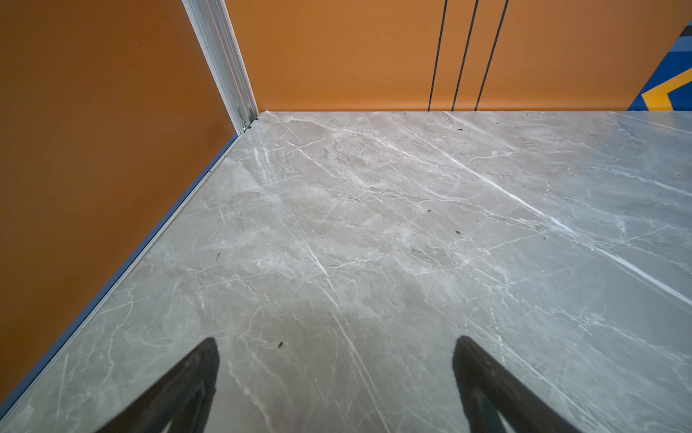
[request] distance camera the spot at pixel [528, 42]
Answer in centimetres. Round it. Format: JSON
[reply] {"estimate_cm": 33}
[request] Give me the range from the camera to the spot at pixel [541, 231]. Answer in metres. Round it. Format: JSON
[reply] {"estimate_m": 0.22}
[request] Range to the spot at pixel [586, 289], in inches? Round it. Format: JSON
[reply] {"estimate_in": 7}
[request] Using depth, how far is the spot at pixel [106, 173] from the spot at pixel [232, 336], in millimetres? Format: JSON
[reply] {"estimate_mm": 230}
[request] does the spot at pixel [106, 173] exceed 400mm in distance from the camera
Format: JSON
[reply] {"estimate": false}
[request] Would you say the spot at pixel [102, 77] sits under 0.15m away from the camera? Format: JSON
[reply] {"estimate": false}
